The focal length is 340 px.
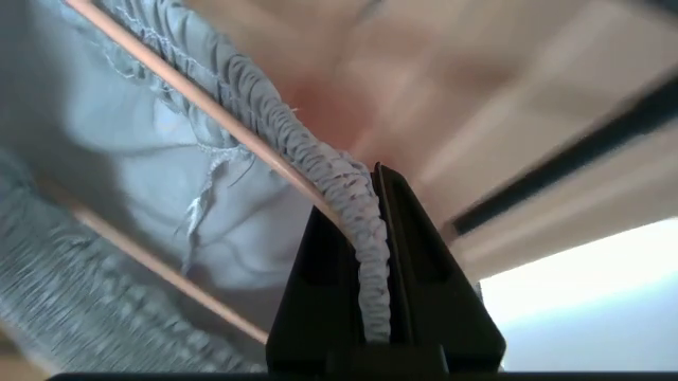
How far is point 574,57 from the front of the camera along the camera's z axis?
41.3 centimetres

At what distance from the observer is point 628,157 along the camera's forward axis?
60.9 cm

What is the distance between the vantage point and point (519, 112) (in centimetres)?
50.6

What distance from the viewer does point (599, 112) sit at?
500mm

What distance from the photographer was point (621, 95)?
1.540ft

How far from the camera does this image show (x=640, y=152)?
594 mm
